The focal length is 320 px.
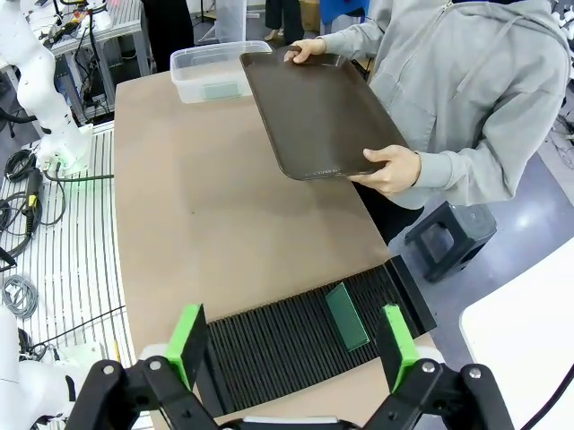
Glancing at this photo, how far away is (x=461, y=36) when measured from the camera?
47.1 cm

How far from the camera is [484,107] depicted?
1.683ft

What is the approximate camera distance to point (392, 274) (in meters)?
0.669

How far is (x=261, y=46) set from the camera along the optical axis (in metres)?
0.974

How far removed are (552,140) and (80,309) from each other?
160.59 inches

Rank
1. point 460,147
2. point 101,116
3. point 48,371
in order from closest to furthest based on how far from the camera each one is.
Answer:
point 48,371
point 460,147
point 101,116

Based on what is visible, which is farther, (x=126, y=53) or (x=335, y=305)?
(x=126, y=53)

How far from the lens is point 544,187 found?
7.089 feet

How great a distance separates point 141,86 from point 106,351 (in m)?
0.837

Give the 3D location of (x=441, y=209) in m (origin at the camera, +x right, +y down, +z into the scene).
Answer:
(0.763, -0.062, 1.463)

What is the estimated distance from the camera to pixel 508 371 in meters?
0.573

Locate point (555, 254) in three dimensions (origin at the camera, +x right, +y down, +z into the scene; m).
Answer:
(0.847, 0.105, 0.757)

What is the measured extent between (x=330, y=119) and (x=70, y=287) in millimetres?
791

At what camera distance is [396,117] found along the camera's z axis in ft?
2.251

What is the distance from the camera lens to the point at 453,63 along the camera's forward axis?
505mm

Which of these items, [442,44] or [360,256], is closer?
[442,44]

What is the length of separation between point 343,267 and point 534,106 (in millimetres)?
517

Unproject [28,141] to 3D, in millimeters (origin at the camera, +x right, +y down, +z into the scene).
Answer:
(-2060, -643, 1913)

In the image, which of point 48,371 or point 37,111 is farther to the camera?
point 37,111

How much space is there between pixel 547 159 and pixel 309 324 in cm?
316.7

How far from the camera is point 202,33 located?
104.75 inches

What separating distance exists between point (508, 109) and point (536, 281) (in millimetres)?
539

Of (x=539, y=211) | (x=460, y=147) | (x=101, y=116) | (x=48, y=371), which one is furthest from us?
(x=539, y=211)
